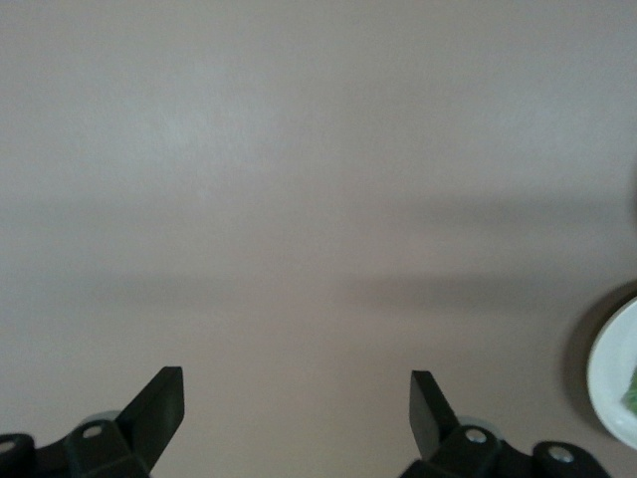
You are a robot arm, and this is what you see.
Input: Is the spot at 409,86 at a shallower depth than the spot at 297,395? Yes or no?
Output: Yes
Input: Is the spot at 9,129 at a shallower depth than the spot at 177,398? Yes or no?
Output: No
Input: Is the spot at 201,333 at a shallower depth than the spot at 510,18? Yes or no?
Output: No
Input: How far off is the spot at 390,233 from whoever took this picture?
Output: 40.2 cm
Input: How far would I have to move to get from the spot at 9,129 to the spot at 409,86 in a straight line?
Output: 42.0 cm
